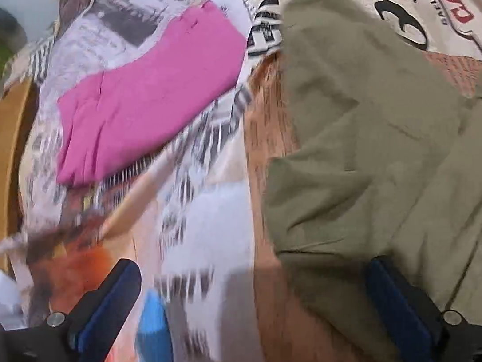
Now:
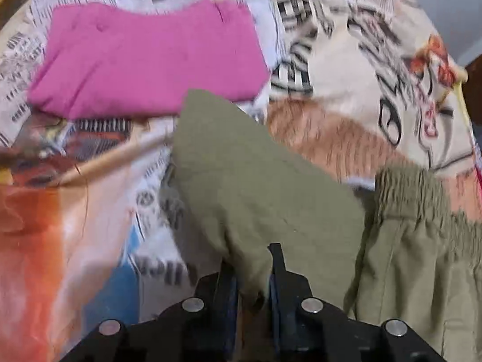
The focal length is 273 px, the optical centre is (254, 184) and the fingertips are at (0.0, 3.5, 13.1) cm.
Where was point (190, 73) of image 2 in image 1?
[180, 90]
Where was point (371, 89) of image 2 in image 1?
[359, 0]
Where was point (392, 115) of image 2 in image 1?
[399, 16]
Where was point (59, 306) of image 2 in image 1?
[120, 348]
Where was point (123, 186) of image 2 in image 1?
[155, 217]
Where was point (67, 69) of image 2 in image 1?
[81, 142]
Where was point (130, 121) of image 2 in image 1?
[149, 157]
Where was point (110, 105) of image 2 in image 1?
[124, 154]
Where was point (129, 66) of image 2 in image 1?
[128, 113]
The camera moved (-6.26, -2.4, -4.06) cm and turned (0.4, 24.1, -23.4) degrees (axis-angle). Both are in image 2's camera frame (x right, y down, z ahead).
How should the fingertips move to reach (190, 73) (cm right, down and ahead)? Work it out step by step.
Same point in image 1: (180, 90)
Lens distortion: significant, but it mostly cancels in the depth
With the camera's turn undone = (180, 90) rotated by (-0.4, -24.1, 23.4) degrees = (94, 22)
Parallax in x = 94 - 190 = -96 px
Pixels from centre = 94 - 254 = -160 px
Depth = (focal length × move right - pixels from centre × move ahead) / parallax = (273 × (-6.26) - (-160) × (-4.06)) / (-96) = (-1708.98 - 649.6) / (-96) = -2358.58 / (-96) = 24.6 cm
Right of the camera ≈ -6.2 cm
Down from the camera ≈ -10.9 cm
From the fingertips = (right, down, depth) - fingertips = (-6.2, -10.9, 24.6) - (0.0, 3.5, 13.1) = (-6.2, -14.4, 11.5) cm
Is that point where the fingertips would close? no
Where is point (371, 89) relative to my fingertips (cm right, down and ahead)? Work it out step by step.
Same point in image 1: (359, 0)
Lens distortion: too large to triangulate
Estimated depth ≈ 26.4 cm
Right of the camera ≈ 12.8 cm
Down from the camera ≈ -10.4 cm
From the fingertips = (right, down, depth) - fingertips = (12.8, -10.4, 26.4) - (0.0, 3.5, 13.1) = (12.8, -13.9, 13.3) cm
Is that point where the fingertips would close? no
